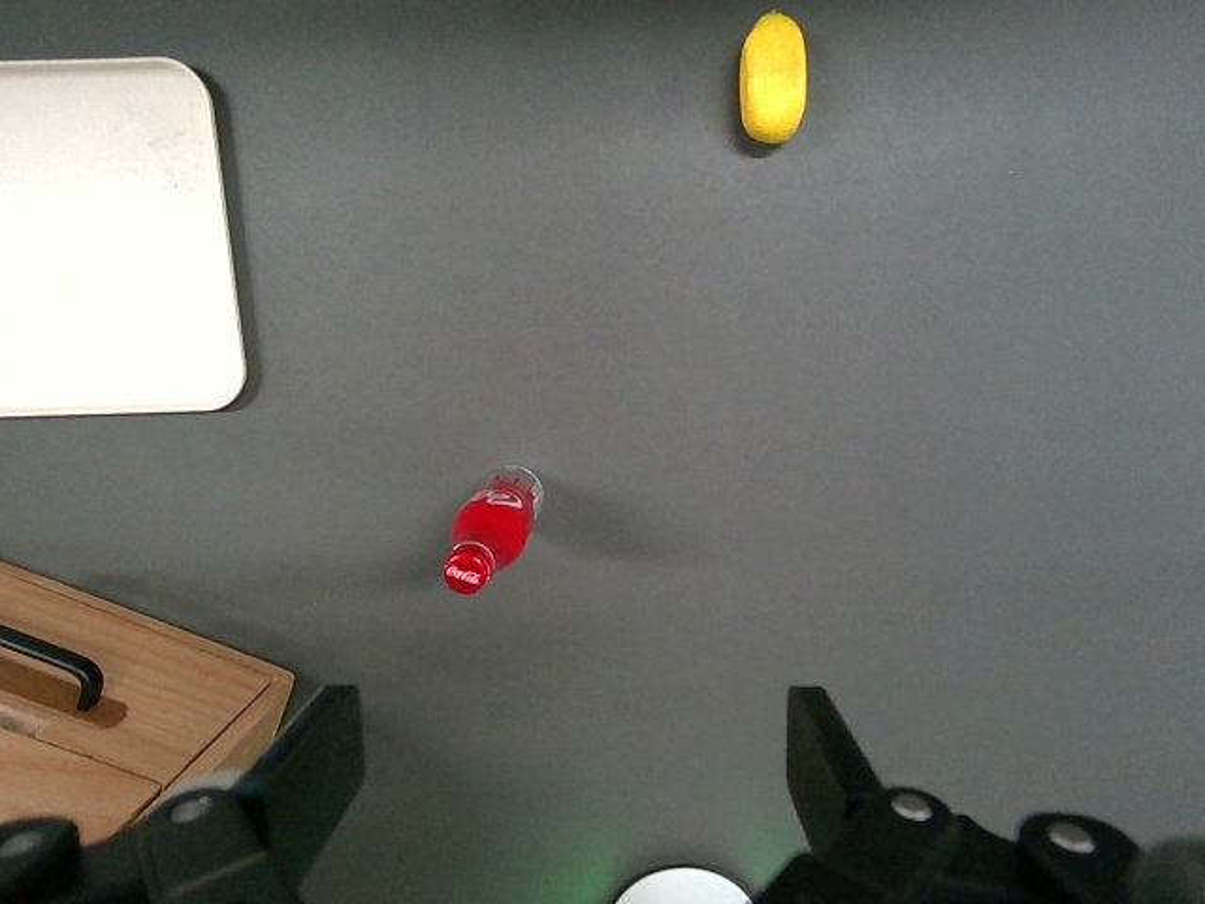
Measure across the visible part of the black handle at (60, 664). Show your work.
Physical size ≈ 7.6 cm
Endpoints: (18, 631), (99, 696)
Apparent size = √((99 - 18)² + (696 - 631)²) = 104 px
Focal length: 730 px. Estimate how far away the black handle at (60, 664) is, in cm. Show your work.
Depth = focal length · physical size / apparent size = 730 · 7.6 / 104 = 53.3 cm
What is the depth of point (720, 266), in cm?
58.7
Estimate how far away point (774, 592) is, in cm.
64.1
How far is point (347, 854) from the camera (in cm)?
69.1
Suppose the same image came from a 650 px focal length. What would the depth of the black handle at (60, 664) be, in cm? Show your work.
Depth = focal length · physical size / apparent size = 650 · 7.6 / 104 = 47.5 cm
